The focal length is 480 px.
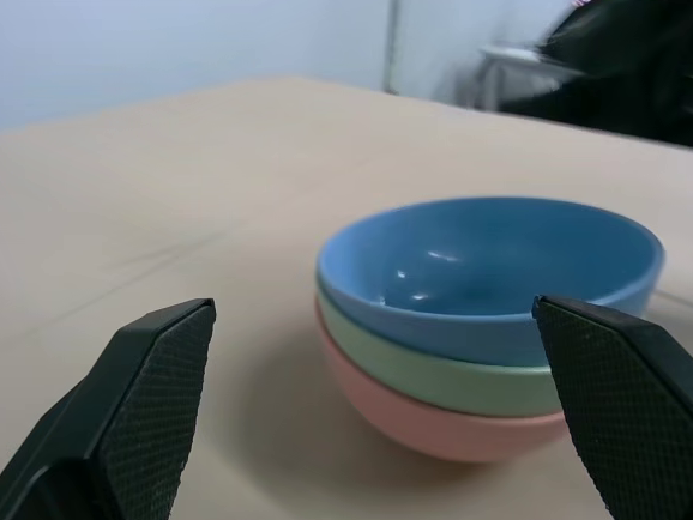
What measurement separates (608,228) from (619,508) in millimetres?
176

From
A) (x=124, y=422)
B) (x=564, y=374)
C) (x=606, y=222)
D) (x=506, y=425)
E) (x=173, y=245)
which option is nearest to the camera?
(x=124, y=422)

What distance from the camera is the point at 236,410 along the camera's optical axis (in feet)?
0.74

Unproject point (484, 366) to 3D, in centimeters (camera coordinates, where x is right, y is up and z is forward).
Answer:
(4.5, -3.5, 15.4)

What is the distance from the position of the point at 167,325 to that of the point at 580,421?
0.07m

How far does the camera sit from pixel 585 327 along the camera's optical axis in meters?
0.08

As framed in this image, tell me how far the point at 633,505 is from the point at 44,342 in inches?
11.47

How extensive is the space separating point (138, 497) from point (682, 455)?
0.237ft

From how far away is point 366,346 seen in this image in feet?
0.58

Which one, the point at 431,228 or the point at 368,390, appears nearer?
the point at 368,390

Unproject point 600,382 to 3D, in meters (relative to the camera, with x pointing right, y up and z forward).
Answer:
(0.042, -0.020, 0.078)

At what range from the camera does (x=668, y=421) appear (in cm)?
6.3

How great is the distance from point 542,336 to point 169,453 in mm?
77

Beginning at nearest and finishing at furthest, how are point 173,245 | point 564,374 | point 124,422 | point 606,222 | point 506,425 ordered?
point 124,422
point 564,374
point 506,425
point 606,222
point 173,245

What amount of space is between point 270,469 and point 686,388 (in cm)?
17.4

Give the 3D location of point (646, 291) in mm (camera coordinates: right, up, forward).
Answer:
(110, -12, 175)

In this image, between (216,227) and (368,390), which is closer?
(368,390)

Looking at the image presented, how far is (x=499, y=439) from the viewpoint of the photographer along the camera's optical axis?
16.4 cm

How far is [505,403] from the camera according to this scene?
0.16 metres

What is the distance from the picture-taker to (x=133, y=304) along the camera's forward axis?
0.977ft

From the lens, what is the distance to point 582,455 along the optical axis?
0.277 ft

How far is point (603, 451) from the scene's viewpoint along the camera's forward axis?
0.252ft

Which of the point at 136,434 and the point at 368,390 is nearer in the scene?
the point at 136,434
